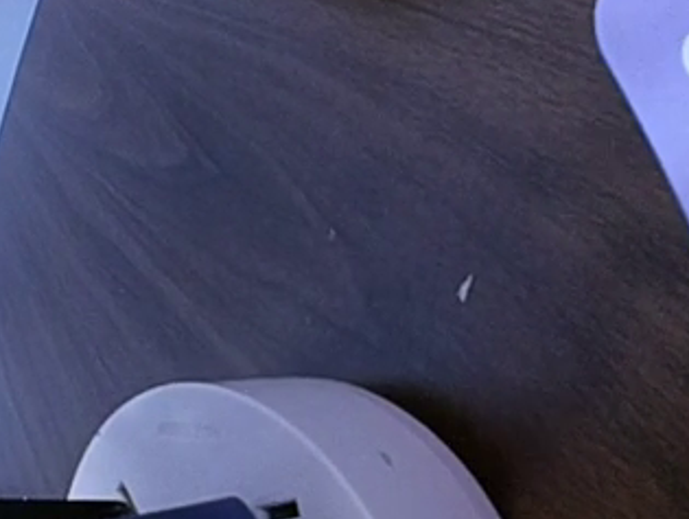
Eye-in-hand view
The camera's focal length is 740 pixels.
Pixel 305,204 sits 164 millimetres from the camera.
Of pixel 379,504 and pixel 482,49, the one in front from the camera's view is pixel 379,504.
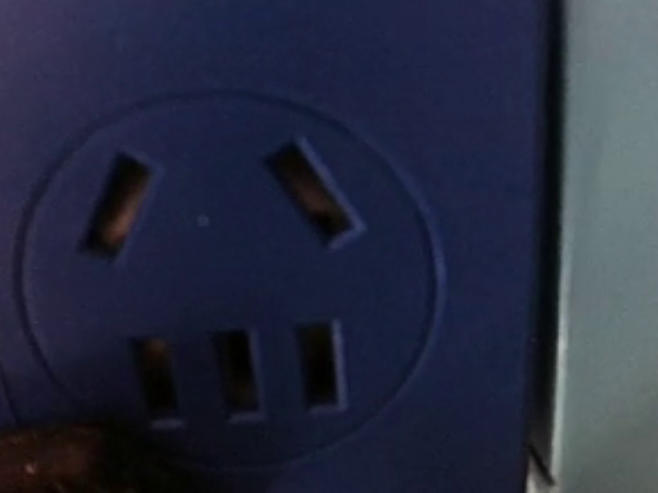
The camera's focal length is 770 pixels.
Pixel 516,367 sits 61 millimetres from the camera.
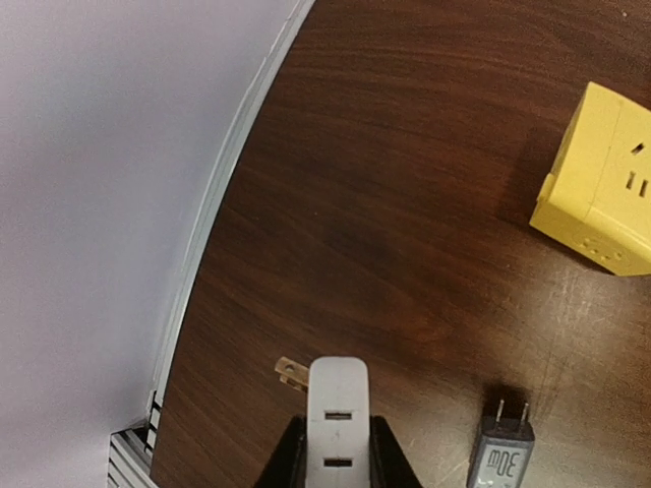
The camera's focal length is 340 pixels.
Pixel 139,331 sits 283 millimetres from the camera.
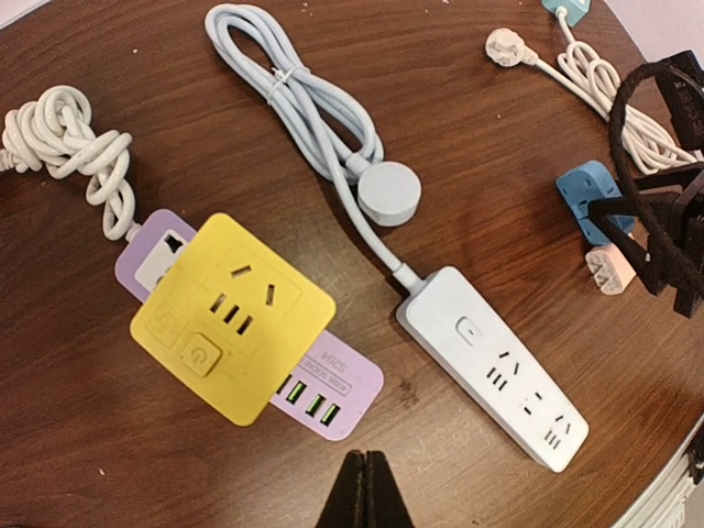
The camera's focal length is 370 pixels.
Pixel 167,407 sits 195 millimetres from the camera.
